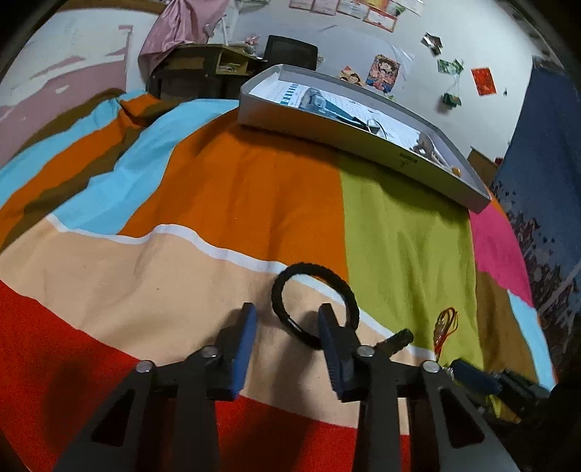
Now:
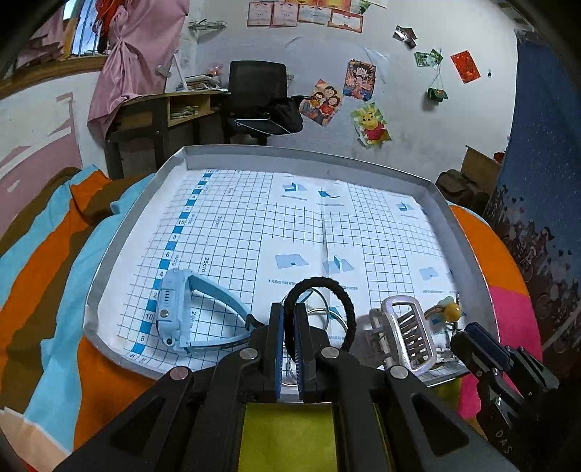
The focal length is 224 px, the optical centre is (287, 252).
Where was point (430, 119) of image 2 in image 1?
[442, 120]
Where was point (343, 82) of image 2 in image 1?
[367, 72]
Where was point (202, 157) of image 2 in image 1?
[290, 73]
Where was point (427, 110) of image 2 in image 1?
[441, 112]
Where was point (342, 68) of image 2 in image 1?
[369, 60]
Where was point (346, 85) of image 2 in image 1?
[369, 76]
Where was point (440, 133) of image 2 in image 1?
[449, 135]
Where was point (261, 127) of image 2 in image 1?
hidden
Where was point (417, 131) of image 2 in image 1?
hidden
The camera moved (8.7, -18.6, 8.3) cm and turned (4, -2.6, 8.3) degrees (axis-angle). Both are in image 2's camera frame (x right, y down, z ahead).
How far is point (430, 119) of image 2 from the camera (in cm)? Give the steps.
Match in image 1: (442, 120)
Lens distortion: too large to triangulate
Depth ≈ 149.0 cm
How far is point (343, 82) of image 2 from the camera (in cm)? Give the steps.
Match in image 1: (367, 72)
Lens distortion: too large to triangulate
Depth ≈ 140.3 cm
